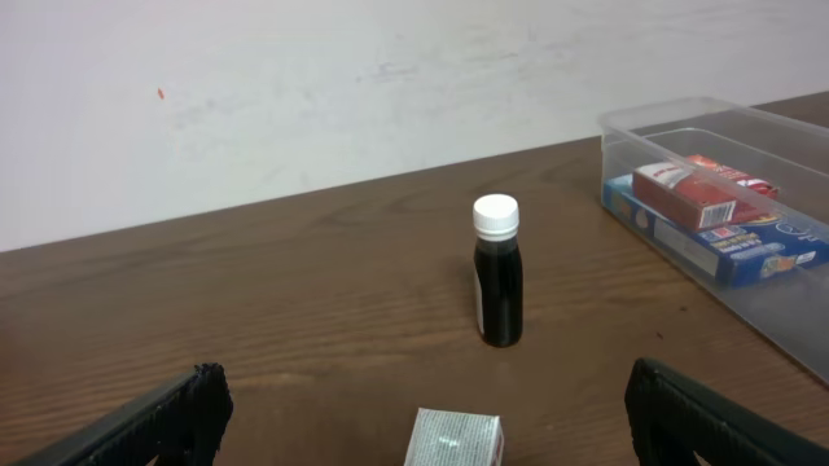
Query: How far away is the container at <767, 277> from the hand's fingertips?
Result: 0.300m
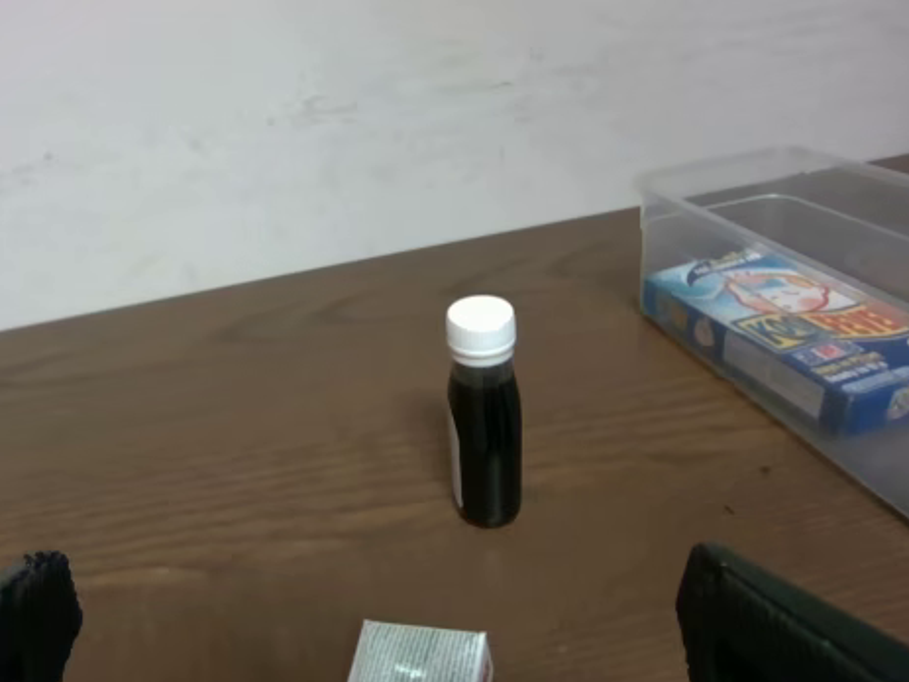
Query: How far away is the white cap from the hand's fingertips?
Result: 0.195m
